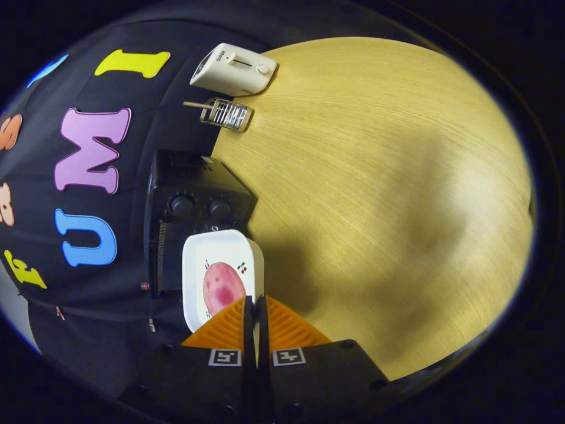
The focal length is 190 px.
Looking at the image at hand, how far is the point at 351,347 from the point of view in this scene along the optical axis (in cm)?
6.3

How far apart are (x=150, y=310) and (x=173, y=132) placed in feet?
3.383

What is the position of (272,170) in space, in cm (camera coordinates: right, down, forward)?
(-1.6, -8.4, 33.3)

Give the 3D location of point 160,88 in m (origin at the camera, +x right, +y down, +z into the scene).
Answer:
(-0.396, -0.505, 0.429)

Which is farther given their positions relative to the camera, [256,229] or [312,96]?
[256,229]

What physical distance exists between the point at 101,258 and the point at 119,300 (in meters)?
0.335

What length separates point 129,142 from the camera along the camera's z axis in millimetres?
471

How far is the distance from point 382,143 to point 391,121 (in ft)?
0.120

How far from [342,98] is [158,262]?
448mm

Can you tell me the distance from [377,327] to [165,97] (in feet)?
2.825

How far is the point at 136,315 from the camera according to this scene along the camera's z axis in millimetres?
674

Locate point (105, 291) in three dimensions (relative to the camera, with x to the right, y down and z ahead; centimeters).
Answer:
(-96.0, 50.5, 63.0)

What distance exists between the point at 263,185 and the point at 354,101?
0.747 ft

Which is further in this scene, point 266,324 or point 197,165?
point 197,165

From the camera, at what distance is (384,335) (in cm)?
17.3

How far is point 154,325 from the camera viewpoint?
2.279ft

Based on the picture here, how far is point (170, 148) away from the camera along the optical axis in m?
0.575

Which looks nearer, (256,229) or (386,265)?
(386,265)

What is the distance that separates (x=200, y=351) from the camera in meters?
0.057

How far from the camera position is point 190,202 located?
25.9 cm

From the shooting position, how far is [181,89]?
18.63 inches

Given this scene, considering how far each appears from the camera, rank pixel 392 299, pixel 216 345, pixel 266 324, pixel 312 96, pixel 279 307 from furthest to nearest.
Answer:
pixel 312 96 > pixel 392 299 > pixel 279 307 > pixel 266 324 > pixel 216 345

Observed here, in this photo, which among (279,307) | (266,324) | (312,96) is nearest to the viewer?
(266,324)
